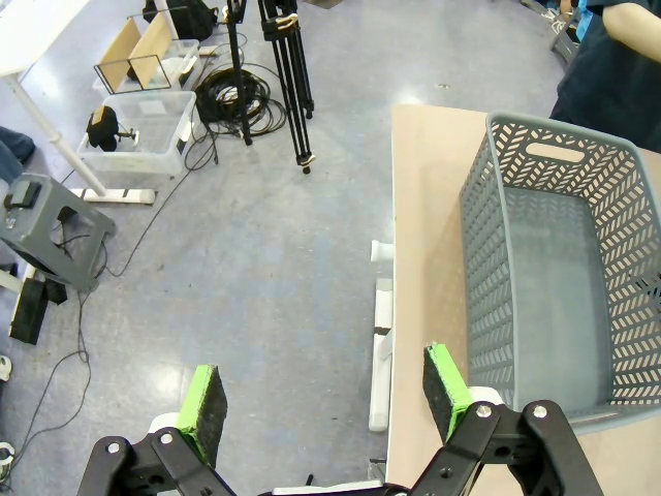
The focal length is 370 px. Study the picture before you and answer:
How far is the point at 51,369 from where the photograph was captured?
45.92 inches

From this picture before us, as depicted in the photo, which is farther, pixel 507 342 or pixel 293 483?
pixel 293 483

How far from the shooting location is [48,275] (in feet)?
4.03

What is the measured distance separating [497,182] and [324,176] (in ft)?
3.93

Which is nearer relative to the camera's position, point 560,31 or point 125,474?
point 125,474

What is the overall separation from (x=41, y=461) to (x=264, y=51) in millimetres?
2243

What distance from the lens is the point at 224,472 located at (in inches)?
41.79

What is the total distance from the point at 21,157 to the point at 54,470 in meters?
1.67

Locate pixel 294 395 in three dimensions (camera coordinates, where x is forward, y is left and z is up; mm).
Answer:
(1166, 115, -472)

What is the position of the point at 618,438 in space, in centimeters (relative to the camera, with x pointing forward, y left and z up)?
(32.1, -36.0, -23.3)

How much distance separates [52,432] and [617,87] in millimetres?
2068

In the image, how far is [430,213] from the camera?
16.95 inches

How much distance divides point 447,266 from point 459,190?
103 mm

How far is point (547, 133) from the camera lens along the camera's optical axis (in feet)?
1.12

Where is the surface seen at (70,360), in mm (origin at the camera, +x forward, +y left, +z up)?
(1185, 1026, -429)

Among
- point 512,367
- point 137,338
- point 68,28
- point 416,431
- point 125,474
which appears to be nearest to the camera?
point 125,474

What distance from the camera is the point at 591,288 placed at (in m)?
0.39

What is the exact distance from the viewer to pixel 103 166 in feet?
4.82

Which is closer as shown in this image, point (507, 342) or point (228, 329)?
point (507, 342)

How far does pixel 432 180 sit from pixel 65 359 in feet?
4.89

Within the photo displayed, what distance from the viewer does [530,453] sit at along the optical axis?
3.34 inches

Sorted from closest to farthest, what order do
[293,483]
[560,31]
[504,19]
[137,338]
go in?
[293,483] < [137,338] < [560,31] < [504,19]

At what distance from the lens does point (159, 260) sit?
1342 mm
